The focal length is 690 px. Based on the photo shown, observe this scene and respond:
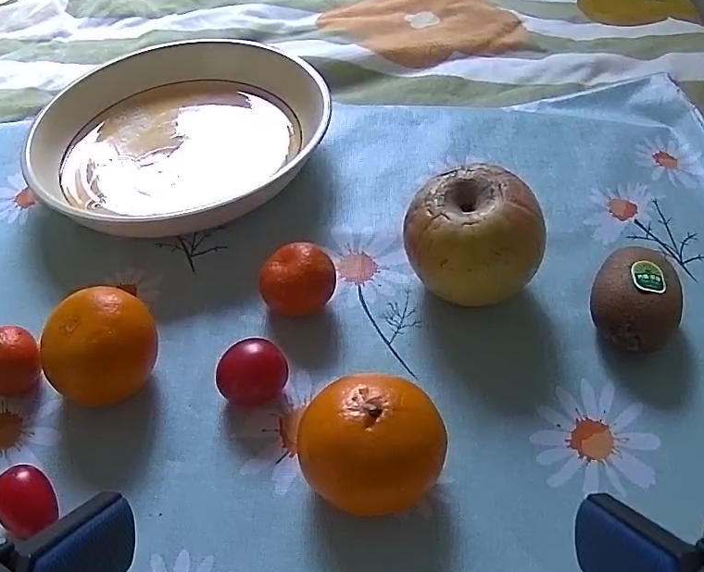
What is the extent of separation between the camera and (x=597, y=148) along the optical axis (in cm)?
46.2

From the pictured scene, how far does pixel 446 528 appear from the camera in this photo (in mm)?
285

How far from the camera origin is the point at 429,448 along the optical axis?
10.58 inches

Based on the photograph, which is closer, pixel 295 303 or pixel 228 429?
pixel 228 429

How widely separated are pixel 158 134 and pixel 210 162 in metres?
0.05

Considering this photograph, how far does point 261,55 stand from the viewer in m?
0.48

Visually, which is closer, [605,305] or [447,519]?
[447,519]

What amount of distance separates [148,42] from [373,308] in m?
0.73

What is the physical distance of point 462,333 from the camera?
35.5 cm

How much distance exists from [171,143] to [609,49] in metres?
0.68

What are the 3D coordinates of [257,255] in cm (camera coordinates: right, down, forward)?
(-5.3, -1.7, 39.1)

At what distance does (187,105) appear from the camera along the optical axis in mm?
479

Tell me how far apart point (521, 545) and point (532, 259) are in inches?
5.37

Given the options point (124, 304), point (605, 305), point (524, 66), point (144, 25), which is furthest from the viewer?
point (144, 25)

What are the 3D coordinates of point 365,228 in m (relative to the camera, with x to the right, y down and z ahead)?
(0.008, -0.034, 0.405)

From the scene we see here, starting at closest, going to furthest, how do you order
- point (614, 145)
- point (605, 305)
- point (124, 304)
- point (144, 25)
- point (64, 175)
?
point (124, 304)
point (605, 305)
point (64, 175)
point (614, 145)
point (144, 25)

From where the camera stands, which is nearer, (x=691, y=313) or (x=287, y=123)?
(x=691, y=313)

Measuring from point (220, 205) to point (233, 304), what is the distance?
0.178ft

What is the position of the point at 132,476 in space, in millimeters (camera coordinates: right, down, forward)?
(-102, 87, 300)

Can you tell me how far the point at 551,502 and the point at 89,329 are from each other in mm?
224

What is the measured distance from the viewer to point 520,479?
30.0 centimetres

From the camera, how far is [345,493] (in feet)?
0.87

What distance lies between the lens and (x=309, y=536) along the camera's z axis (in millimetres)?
282
